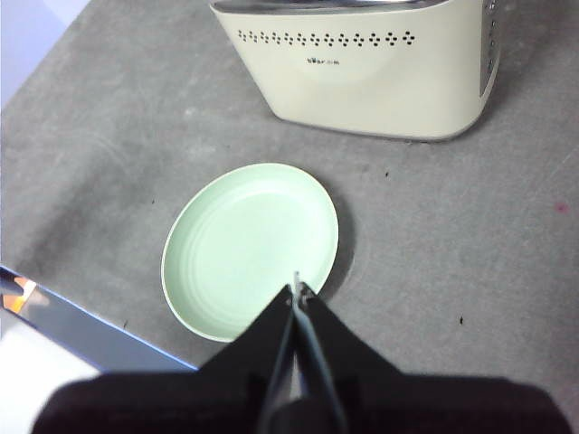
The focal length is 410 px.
Input: Could you work out the distance between the surface at [174, 155] and the surface at [565, 234]?
Output: ~45.7 cm
Input: Which is closer to where the photo was taken from, the surface at [342, 89] or the surface at [362, 51]?
Output: The surface at [362, 51]
Input: Check the photo: how much farther is the surface at [167, 68] than the surface at [174, 155]?
Output: ~10.0 cm
Input: I'd like the distance from the camera to the surface at [161, 87].
Output: ~63.8 cm
Input: I'm wondering how far the surface at [362, 51] is from the surface at [342, 89].
Output: ~5.5 cm
Input: Distance of the surface at [565, 234] from the lens?
Output: ~34.4 cm
Input: Is it more than 20 cm from the camera to the surface at [494, 52]?
Output: Yes
